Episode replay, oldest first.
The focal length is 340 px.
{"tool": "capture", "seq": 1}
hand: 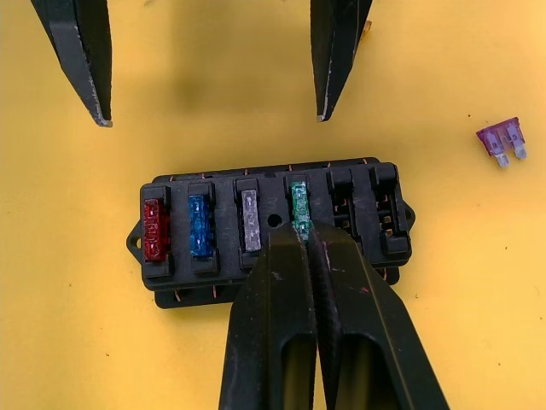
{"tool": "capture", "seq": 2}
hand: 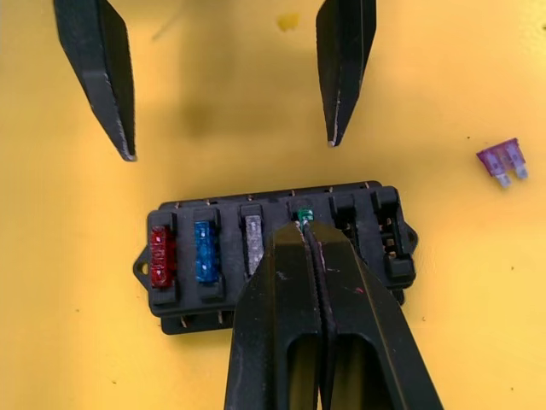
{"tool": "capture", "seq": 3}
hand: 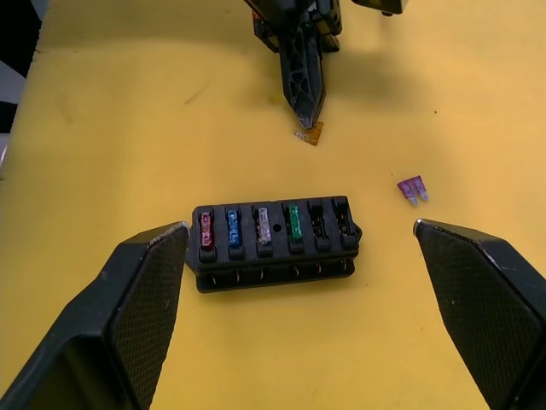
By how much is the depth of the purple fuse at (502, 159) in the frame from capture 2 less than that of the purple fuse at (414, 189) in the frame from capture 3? 8.8 centimetres
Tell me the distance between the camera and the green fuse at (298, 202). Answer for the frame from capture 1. 10.8 centimetres
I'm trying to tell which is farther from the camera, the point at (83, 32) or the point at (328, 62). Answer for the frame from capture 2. the point at (328, 62)
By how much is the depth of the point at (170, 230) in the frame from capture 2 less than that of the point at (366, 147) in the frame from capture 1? 3.3 centimetres
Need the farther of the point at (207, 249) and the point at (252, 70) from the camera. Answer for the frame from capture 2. the point at (252, 70)
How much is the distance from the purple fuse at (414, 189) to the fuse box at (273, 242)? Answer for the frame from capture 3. 11.8 centimetres
